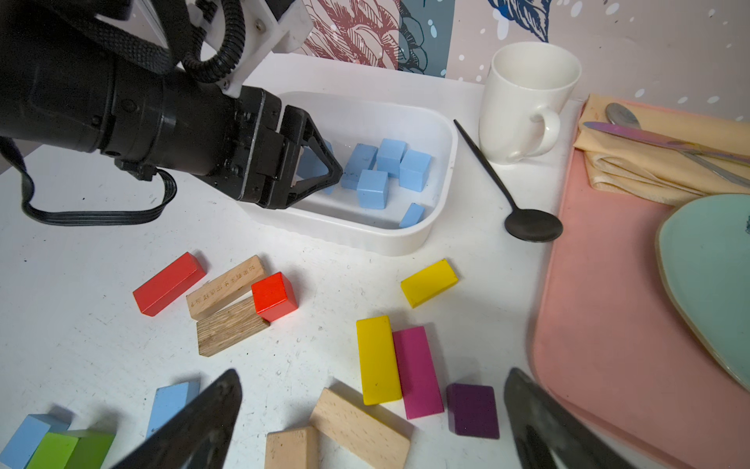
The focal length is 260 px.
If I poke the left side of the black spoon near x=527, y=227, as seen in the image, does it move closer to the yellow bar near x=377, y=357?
No.
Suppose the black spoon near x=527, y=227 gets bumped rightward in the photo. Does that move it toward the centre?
No.
